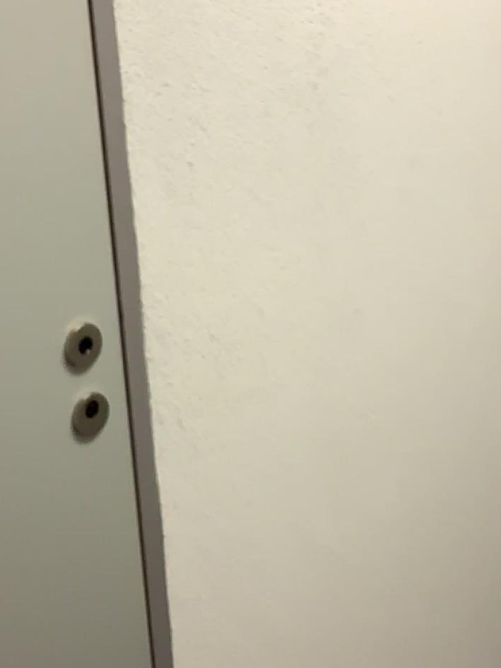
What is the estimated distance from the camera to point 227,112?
4.57ft

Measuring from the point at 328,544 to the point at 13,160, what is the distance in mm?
840

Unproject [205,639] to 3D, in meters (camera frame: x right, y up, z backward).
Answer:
(-0.06, -0.41, -1.56)

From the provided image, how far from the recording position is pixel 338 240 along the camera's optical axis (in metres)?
1.62

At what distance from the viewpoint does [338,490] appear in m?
1.74

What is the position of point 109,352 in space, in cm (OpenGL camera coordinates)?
(-16, -2, -132)

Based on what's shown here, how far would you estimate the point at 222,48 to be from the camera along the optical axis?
136 centimetres

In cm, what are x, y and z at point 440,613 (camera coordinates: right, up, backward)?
(34, -50, -206)

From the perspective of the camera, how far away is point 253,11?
139 cm

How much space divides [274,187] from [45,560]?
0.55 meters

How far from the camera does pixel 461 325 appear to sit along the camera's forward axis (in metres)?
1.93

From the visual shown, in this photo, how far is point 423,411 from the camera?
189cm

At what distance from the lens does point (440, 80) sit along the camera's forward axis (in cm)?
175

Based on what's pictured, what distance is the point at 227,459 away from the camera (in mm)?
1524
